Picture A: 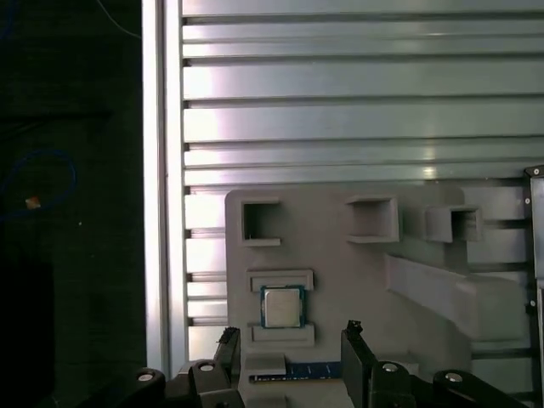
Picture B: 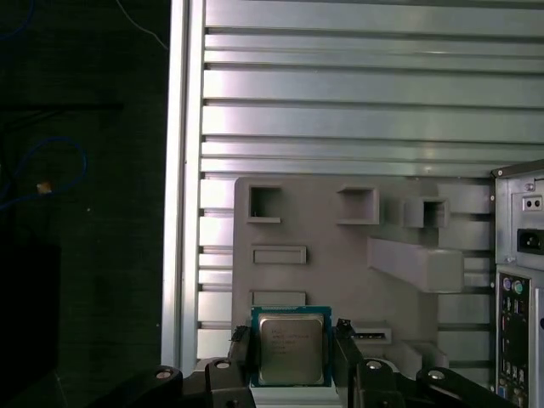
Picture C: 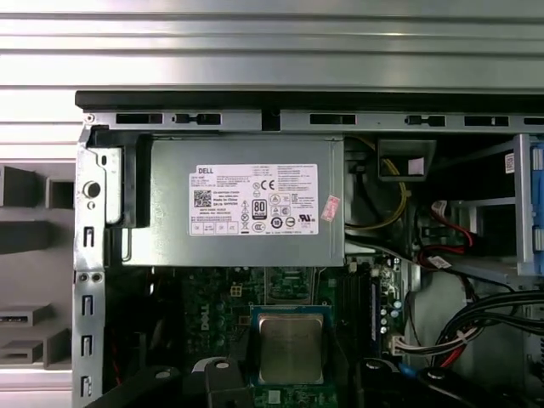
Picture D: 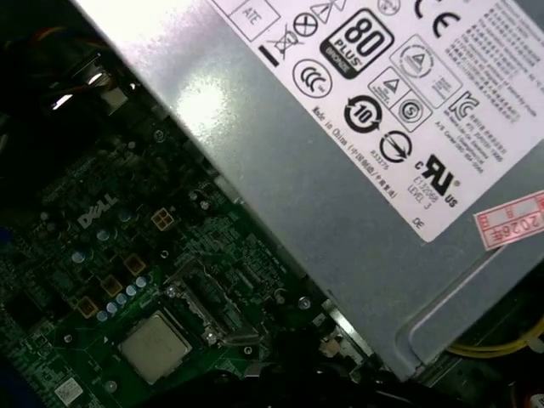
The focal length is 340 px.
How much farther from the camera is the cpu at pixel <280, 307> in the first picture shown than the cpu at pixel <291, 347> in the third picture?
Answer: 13.6cm.
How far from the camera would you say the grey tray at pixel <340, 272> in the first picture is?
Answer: Approximately 30.3cm.
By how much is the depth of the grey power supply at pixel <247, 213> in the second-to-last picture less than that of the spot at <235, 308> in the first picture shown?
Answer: 9.8cm.
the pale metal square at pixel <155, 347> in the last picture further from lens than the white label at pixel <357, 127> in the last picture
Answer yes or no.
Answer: Yes.
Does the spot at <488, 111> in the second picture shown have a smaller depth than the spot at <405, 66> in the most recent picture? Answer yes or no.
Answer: No.
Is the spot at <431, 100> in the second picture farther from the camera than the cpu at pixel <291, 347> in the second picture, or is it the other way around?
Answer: The spot at <431, 100> in the second picture.
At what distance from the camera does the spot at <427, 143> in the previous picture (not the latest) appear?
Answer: Approximately 20.6cm.
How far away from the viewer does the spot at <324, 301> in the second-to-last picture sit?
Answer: Approximately 34.3cm.
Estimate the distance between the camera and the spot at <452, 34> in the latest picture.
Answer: Approximately 6.1cm.
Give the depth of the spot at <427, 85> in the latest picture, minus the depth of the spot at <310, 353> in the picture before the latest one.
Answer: -9.0cm.
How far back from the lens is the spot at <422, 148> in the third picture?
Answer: Approximately 20.7cm.
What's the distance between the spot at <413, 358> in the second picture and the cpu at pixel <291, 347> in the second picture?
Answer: Approximately 23.1cm.
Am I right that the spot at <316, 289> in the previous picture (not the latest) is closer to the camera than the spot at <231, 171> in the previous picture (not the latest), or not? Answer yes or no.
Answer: No.
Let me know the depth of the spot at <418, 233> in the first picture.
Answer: Approximately 30.6cm.
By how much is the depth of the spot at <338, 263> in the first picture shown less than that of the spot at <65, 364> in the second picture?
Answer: 89.7cm.
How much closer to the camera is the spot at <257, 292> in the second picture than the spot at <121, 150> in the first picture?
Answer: 83.6cm.
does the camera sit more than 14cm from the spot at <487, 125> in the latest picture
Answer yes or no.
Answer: No.
